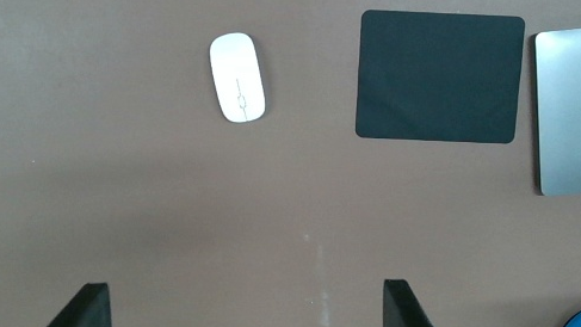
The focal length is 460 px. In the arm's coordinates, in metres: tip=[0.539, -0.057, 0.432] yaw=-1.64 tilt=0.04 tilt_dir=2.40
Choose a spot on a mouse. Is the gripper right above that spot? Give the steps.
Mouse: pixel (238, 76)
Where the gripper would land: (279, 121)
Gap right in the image ≈ -0.051 m
Gap up in the image ≈ 0.059 m
Image right, in the arm's axes = (cos(yaw), sin(yaw)) = (cos(-1.64), sin(-1.64)) = (-0.069, -0.998)
Image up, in the arm's axes = (-sin(yaw), cos(yaw)) = (0.998, -0.069)
Move = gap right × image right + gap up × image up = -0.051 × (-0.069, -0.998) + 0.059 × (0.998, -0.069) = (0.062, 0.047) m
Goal = tip + move = (0.539, -0.057) + (0.062, 0.047) = (0.601, -0.010) m
Length of the move = √(0.062² + 0.047²) = 0.078 m
Lined up (within 0.02 m)? 0.078 ≥ 0.02, so no
